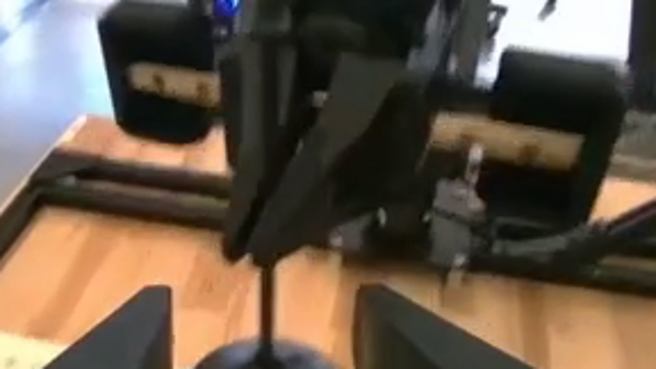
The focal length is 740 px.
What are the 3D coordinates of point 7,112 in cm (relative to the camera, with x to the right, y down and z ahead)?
(-118.3, -26.9, 258.3)

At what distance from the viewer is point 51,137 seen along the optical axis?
2.47 metres

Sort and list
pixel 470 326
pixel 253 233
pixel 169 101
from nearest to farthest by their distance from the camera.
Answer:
pixel 253 233
pixel 169 101
pixel 470 326

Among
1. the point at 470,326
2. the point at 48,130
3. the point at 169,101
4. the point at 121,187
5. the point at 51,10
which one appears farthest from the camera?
the point at 51,10

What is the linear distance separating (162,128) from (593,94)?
15.7cm

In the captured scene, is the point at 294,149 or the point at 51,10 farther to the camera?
the point at 51,10

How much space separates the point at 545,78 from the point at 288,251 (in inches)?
3.84

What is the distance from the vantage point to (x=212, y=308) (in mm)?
645

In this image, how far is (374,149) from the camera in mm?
263

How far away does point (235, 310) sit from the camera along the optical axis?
25.38 inches

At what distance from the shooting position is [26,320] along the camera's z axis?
2.007 ft

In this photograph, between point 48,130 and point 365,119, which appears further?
point 48,130

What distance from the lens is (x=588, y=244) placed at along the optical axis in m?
0.69

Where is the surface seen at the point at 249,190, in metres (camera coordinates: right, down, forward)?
(-0.027, 0.002, 0.244)

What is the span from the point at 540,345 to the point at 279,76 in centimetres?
46.1

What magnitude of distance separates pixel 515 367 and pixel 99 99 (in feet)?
9.14

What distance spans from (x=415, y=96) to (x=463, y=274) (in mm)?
471

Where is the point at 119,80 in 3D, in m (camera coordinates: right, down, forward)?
(-0.083, -0.042, 0.286)

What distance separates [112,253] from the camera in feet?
2.27

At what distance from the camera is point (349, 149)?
25.4 centimetres

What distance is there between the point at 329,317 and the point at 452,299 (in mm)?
112

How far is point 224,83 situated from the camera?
262 mm
